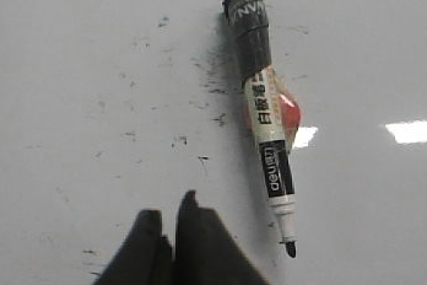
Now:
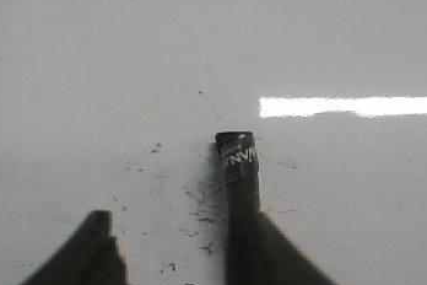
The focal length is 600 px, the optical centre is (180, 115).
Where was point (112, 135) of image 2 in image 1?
[118, 11]
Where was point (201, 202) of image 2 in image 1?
[211, 73]
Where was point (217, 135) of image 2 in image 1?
[225, 1]
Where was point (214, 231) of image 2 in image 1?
[225, 102]
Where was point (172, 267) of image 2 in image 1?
[183, 140]
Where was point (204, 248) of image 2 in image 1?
[216, 120]
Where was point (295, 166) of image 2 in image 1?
[306, 31]
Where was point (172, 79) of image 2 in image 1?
out of view
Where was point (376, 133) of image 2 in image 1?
out of view
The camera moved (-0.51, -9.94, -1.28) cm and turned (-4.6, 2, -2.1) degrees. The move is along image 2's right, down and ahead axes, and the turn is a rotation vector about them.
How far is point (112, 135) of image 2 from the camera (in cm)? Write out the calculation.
Match in image 1: (118, 11)
Lens distortion: small
Corrected for the turn = (118, 11) rotated by (4.6, -2, 2.1) degrees = (100, -43)
Parallax in y = -43 - 135 = -178 px
Pixels from centre = -43 - 115 = -158 px
Depth = (focal length · move down - pixels from centre · move ahead) / parallax = (600 · (-9.94) - (-158) · (-1.28)) / (-178) = (-5964 - 202.24) / (-178) = -6166.24 / (-178) = 34.6 cm
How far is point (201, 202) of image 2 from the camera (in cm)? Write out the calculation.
Match in image 1: (211, 73)
Lens distortion: small
Corrected for the turn = (211, 73) rotated by (4.6, -2, 2.1) degrees = (193, 25)
Parallax in y = 25 - 202 = -177 px
Pixels from centre = 25 - 115 = -90 px
Depth = (focal length · move down - pixels from centre · move ahead) / parallax = (600 · (-9.94) - (-90) · (-1.28)) / (-177) = (-5964 - 115.2) / (-177) = -6079.2 / (-177) = 34.3 cm
